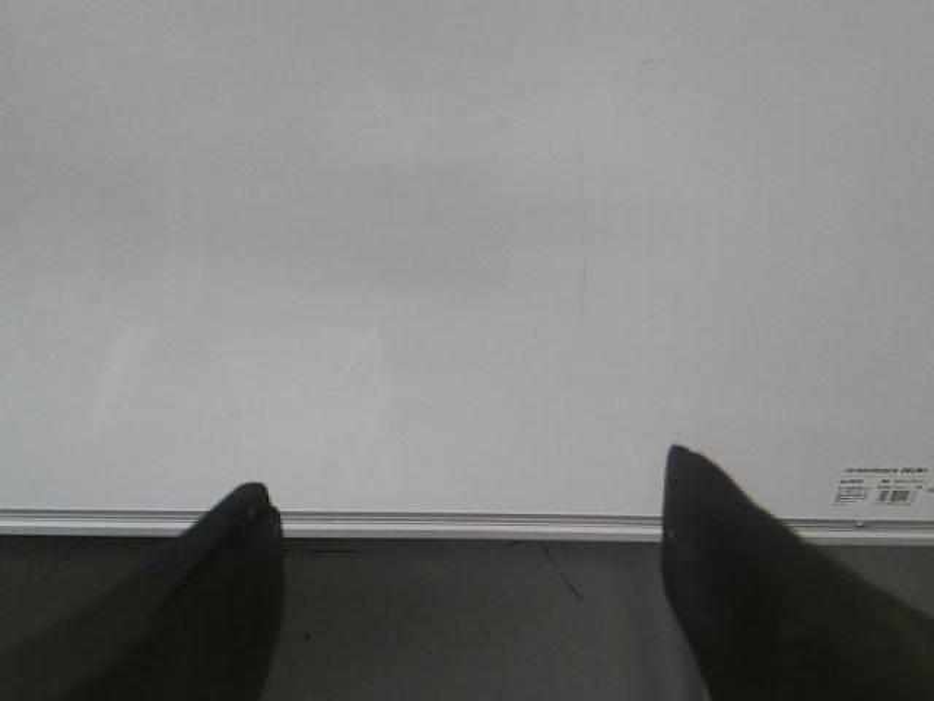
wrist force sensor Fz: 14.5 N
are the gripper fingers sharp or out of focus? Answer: out of focus
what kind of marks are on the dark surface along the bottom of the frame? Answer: a few thin dark lines
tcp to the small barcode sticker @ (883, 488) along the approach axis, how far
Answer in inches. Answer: 9.9 inches.
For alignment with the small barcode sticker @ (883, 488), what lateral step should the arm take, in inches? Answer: 9.0 inches right.
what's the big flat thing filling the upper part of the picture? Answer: a white board or panel
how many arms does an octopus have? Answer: An octopus has eight arms.
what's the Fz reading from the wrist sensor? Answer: 14.5 N
